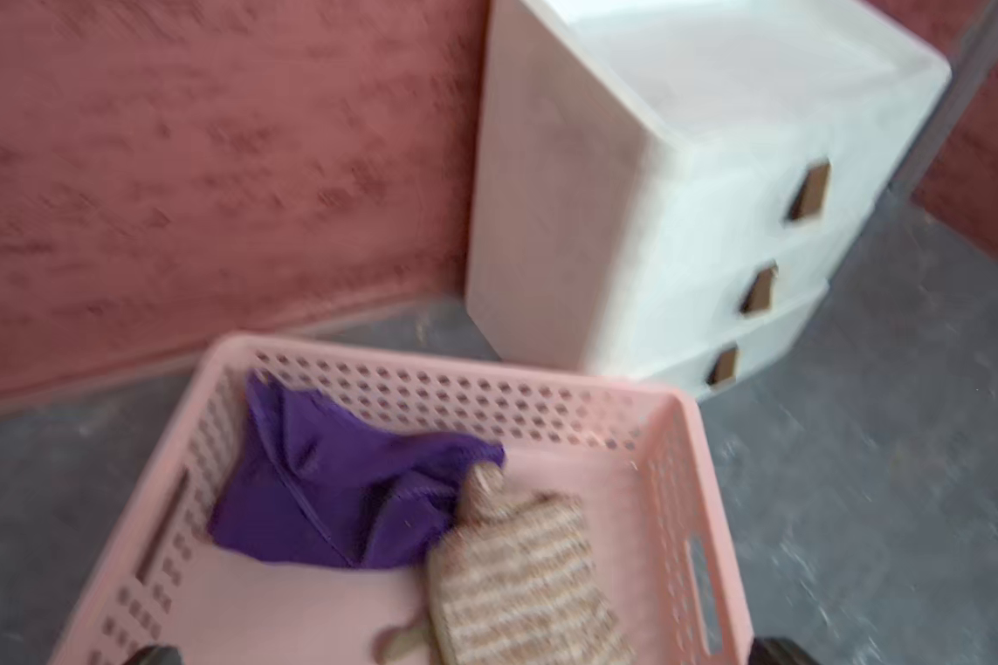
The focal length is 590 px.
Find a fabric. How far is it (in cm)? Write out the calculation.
Location: (532, 647)
Endpoints: (436, 649), (600, 591)
Apparent size = √((600 - 436)² + (649 - 591)²) = 174 px
Physical size ≈ 10.1 cm
Depth = focal length × physical size / apparent size = 590 × 10.1 / 174 = 34.2 cm
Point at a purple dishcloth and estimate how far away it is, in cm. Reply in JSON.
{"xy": [340, 495], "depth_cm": 39.5}
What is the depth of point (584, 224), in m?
0.37
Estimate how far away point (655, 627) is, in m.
0.38
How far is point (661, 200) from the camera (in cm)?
32.5
